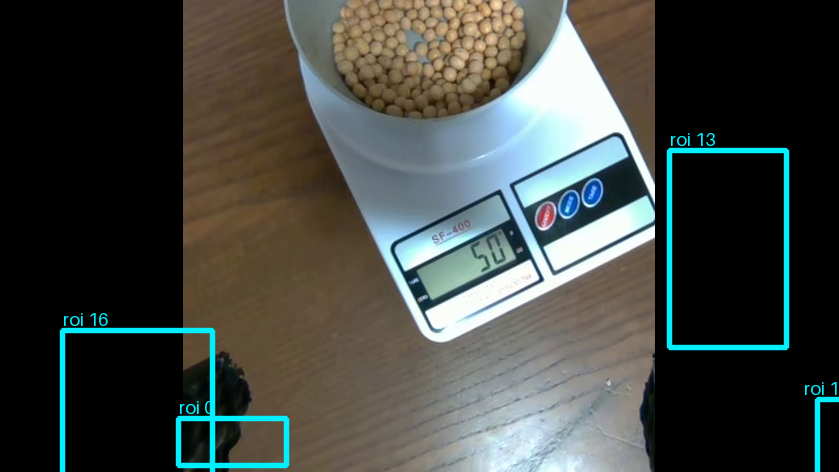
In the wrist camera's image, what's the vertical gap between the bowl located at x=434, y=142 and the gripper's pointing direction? Up 2.3 cm
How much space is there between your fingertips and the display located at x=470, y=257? Approx. 13.9 cm
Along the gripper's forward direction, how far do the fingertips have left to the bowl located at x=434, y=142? Approx. 13.4 cm
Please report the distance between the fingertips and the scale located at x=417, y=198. Approx. 14.6 cm
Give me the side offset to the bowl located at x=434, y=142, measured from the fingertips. Left 0.6 cm
